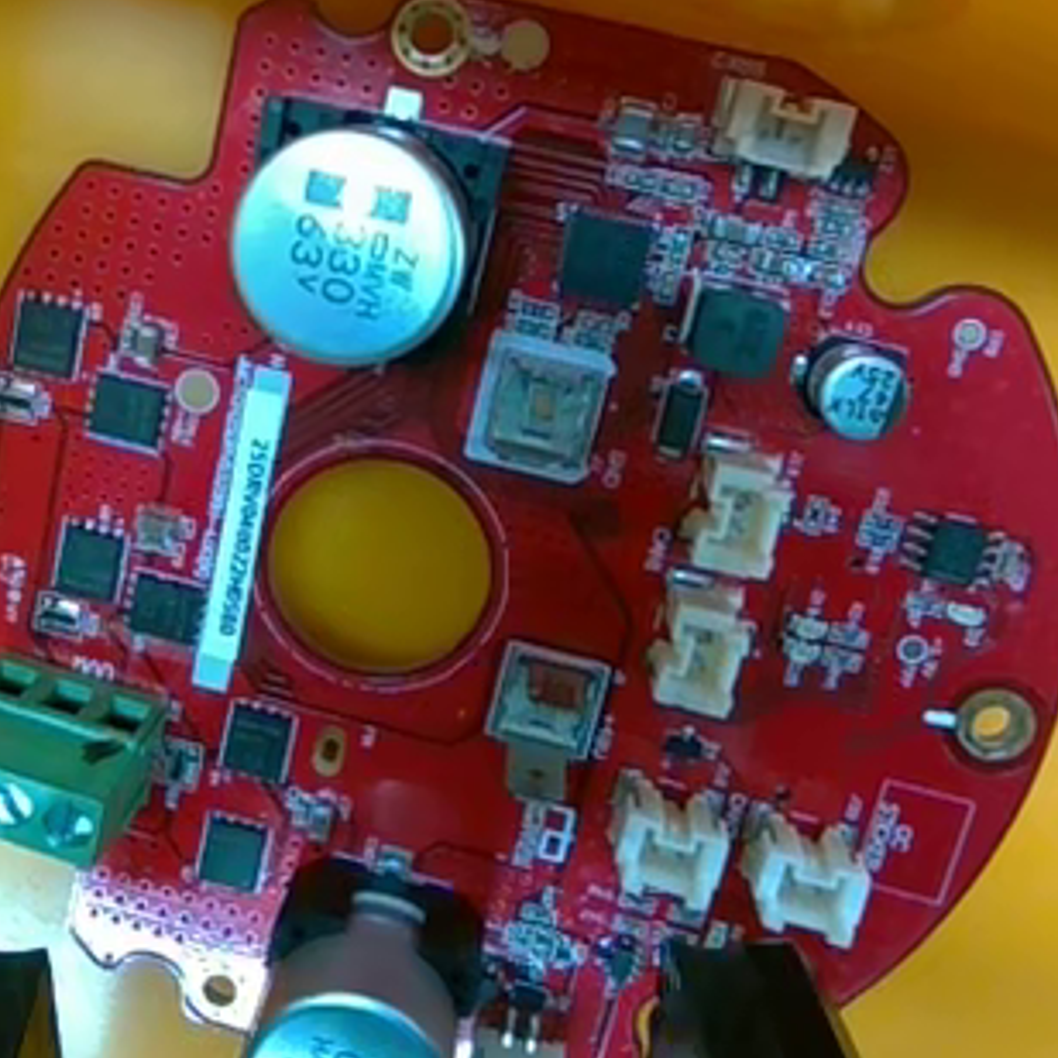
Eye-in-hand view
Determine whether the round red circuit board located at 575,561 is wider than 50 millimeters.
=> yes
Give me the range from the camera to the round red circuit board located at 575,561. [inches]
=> approx. 4.3 inches
